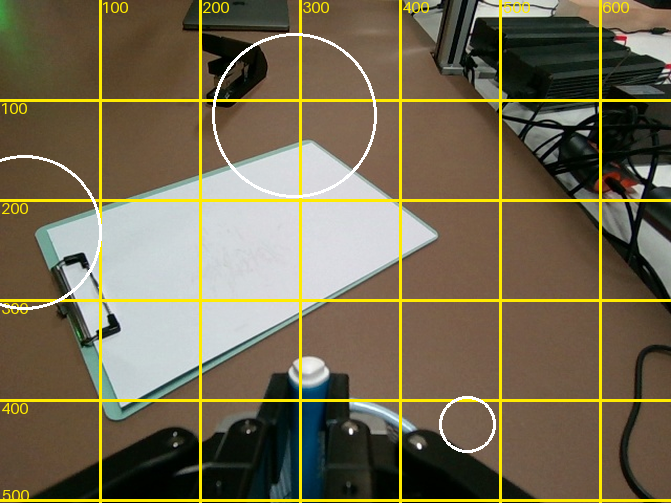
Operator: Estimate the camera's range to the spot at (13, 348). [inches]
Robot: 11.2 inches
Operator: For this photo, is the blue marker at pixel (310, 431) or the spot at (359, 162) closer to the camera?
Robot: The blue marker at pixel (310, 431)
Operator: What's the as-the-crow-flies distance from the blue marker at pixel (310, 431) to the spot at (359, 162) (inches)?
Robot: 15.2 inches
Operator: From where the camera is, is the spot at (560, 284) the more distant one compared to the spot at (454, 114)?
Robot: No
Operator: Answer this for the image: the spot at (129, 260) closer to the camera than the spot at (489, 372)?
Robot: No
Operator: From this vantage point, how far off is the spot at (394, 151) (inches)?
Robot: 20.1 inches
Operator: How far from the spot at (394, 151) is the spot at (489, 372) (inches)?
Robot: 12.1 inches
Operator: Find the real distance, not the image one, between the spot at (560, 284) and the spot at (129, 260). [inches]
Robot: 14.9 inches
